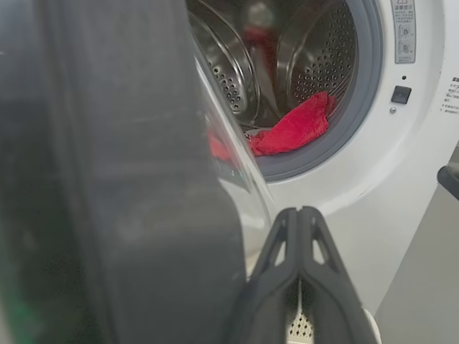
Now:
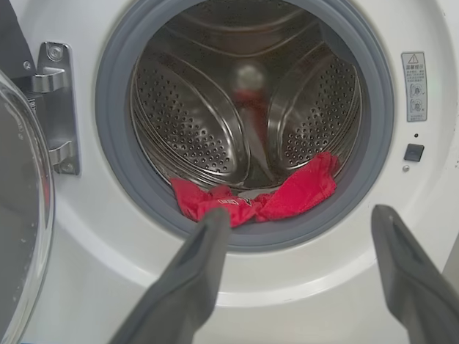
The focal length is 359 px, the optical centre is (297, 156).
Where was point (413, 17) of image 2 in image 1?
out of view
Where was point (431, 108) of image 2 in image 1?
[419, 50]
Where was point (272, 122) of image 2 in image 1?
[281, 62]
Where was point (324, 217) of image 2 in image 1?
[313, 153]
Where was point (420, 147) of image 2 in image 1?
[407, 90]
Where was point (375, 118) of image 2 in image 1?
[362, 59]
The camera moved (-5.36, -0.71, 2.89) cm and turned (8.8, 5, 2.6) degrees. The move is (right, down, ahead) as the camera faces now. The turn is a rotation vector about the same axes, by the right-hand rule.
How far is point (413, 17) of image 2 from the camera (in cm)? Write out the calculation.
In image 1: out of view, so can't triangulate
Depth ≈ 36.7 cm
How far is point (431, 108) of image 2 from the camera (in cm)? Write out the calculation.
In image 1: (419, 50)
Lens distortion: small
Corrected for the turn = (419, 50) rotated by (-8.8, -5, -2.6) degrees = (378, 105)
Parallax in x = 378 − 431 = -53 px
Pixels from centre = 378 − 297 = 81 px
Depth = (focal length × move right − pixels from centre × move ahead) ÷ parallax = (359 × (-5.36) − 81 × 2.89) ÷ (-53) = (-1924.24 − 234.09) ÷ (-53) = -2158.33 ÷ (-53) = 40.7 cm
